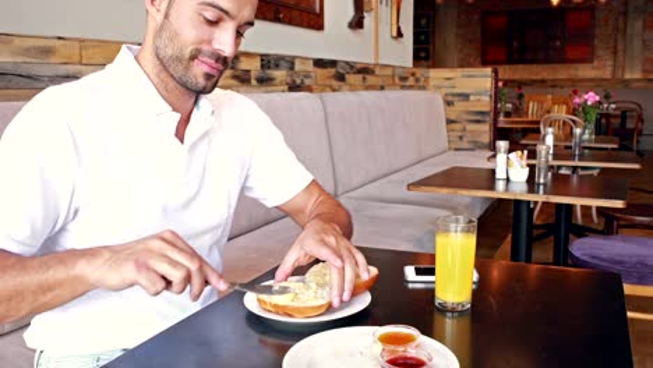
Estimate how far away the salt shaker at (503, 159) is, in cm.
292.8
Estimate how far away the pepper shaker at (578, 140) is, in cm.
409.4
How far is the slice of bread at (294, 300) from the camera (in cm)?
100.8
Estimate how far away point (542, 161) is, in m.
2.867
